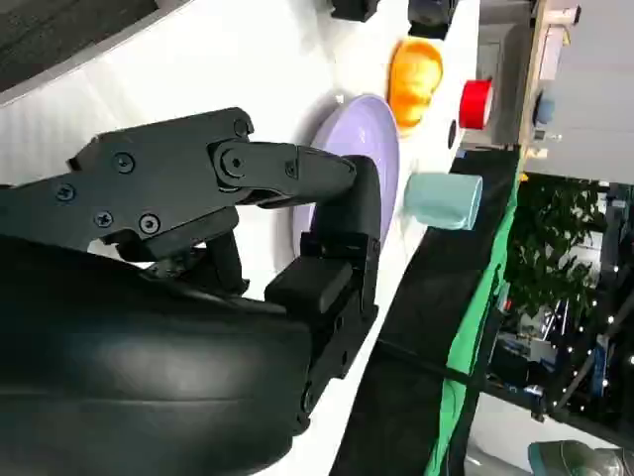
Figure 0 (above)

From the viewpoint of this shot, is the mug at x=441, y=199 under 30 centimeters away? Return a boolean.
False

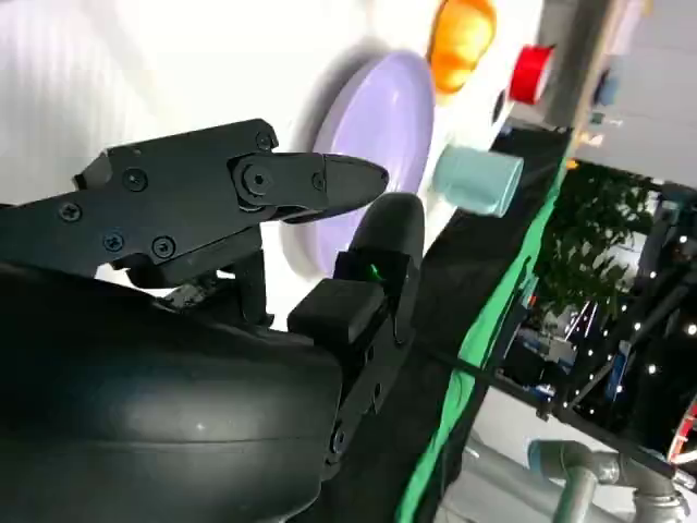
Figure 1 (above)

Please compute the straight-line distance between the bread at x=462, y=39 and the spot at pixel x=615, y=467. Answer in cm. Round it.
161 centimeters.

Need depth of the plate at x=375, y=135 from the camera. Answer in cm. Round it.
36 centimeters.

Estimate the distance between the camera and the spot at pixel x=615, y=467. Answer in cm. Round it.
145 centimeters.

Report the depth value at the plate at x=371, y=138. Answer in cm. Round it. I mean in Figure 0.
39 centimeters.

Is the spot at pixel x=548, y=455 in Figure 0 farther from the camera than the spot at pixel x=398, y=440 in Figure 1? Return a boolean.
True

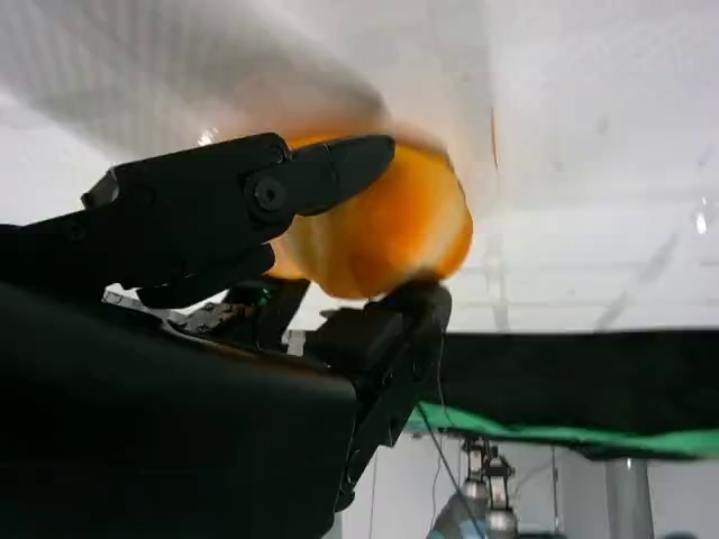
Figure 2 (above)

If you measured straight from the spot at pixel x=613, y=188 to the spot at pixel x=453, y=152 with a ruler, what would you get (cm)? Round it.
7 centimeters.

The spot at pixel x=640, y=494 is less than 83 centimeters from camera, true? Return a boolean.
False

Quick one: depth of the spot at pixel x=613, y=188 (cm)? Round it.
16 centimeters.

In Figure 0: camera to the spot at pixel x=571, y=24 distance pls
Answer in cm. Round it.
160 centimeters.

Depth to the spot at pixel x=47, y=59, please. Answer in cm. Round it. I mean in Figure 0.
74 centimeters.

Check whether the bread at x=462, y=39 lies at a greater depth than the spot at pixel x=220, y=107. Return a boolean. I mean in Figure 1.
True

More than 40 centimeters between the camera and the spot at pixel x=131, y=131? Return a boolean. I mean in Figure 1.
False

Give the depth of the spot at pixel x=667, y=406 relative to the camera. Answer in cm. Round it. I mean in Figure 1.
502 centimeters.

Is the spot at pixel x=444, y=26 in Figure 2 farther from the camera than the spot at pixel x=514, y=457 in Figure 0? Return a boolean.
False

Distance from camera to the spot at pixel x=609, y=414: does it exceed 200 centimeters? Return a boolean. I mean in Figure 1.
True

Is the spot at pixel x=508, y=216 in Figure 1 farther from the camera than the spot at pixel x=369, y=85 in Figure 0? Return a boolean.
True

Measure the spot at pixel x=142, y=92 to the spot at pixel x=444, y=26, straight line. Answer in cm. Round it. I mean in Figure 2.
9 centimeters.

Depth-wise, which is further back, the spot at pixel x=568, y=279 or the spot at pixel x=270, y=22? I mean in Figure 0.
The spot at pixel x=568, y=279.

